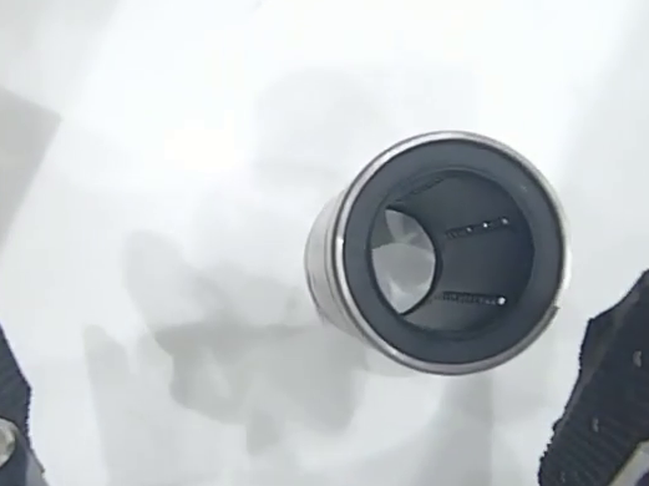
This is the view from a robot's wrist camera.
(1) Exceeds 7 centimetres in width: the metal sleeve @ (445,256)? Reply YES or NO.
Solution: NO.
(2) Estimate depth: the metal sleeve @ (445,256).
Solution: 17.9 centimetres.
